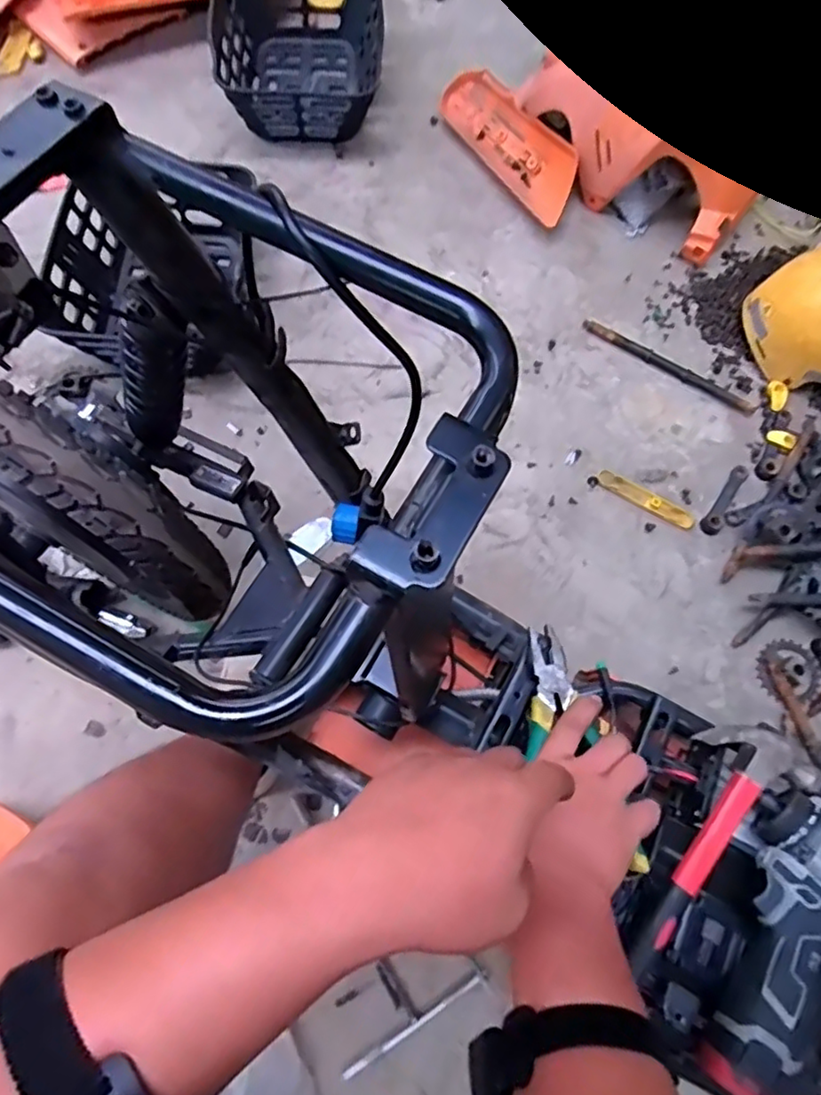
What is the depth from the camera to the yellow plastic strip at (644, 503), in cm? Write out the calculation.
Opposite edges: (597, 474), (694, 525)
Physical size across the line of sight ≈ 16.3 cm
Apparent size = sqrt((694 - 597)^2 + (525 - 474)^2) = 110 px
Focal length ≈ 630 px
Distance = focal length * physical size / apparent size = 630 * 16.3 / 110 = 93.4 cm
